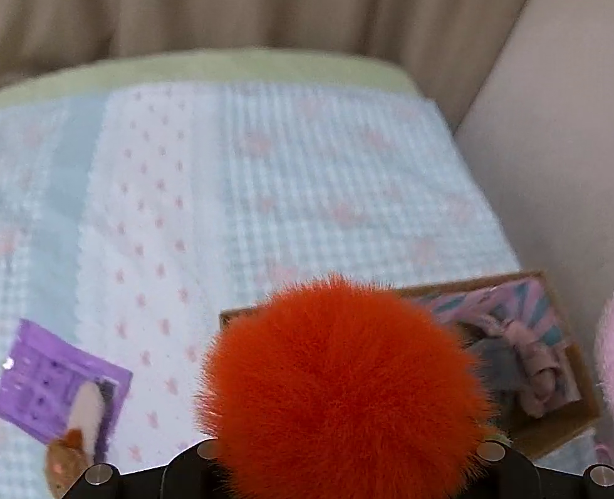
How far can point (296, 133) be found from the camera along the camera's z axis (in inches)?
21.77

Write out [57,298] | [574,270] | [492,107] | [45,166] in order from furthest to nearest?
[492,107]
[574,270]
[45,166]
[57,298]

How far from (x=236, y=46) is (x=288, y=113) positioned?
0.614 ft

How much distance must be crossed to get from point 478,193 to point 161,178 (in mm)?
460

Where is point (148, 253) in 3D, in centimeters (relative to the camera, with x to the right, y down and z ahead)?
(-18.0, 0.1, 41.1)

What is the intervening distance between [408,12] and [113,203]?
0.600 meters

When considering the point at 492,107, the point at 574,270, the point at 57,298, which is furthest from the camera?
the point at 492,107

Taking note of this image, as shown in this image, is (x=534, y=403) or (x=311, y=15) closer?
(x=534, y=403)

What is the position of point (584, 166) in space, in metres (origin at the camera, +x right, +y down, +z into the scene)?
(0.455, -0.152, 0.513)

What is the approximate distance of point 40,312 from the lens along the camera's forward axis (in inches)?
13.80

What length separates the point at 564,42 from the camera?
20.04 inches

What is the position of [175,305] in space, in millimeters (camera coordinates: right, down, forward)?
(-138, 55, 384)

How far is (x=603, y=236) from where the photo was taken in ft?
1.591

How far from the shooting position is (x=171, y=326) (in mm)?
371

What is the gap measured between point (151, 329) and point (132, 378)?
0.177ft

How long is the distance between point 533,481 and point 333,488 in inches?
1.56

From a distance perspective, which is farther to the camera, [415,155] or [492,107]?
[492,107]

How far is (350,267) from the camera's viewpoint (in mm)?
439

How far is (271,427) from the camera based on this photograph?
0.067 meters

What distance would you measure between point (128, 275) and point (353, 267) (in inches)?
9.99

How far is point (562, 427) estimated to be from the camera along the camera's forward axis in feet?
0.961

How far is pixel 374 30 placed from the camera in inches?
25.92

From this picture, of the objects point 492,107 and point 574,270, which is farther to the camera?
point 492,107
